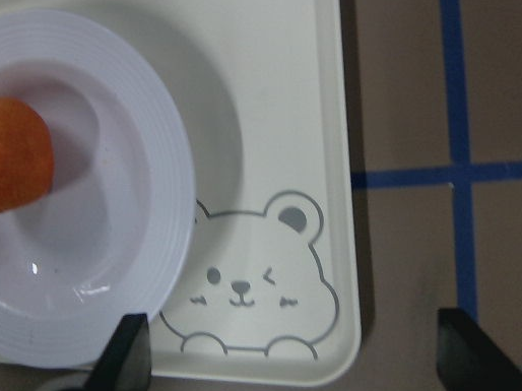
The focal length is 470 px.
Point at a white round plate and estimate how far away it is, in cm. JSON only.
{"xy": [40, 278], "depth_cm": 32.0}
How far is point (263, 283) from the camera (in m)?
0.276
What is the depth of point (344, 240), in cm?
26.0
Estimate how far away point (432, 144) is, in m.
0.249
